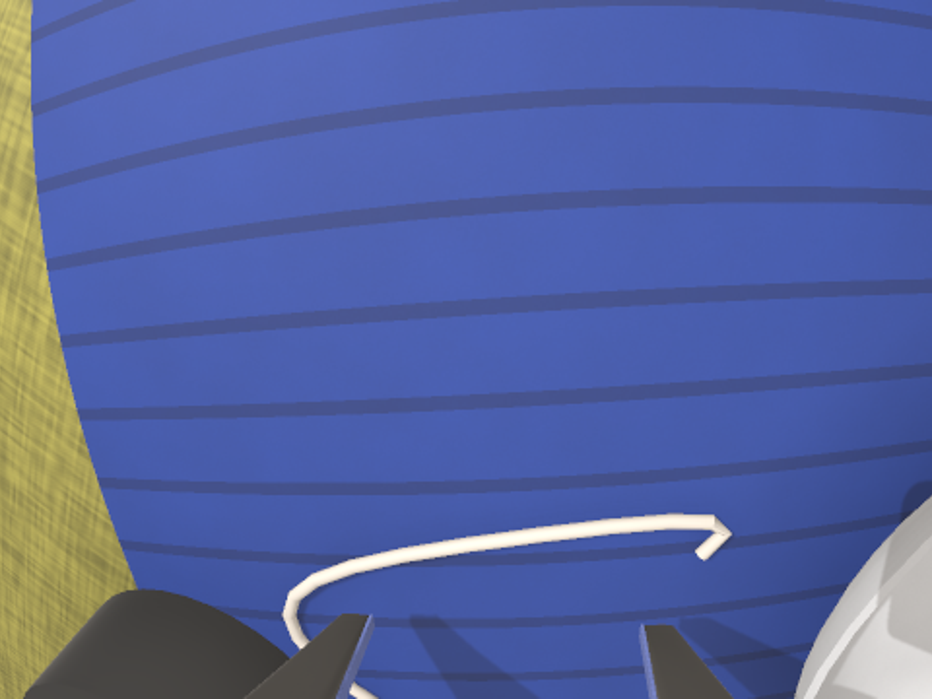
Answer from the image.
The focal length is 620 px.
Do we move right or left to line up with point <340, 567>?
left
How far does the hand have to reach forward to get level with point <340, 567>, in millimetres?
roughly 15mm
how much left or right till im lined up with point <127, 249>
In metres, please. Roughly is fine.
0.10m to the left
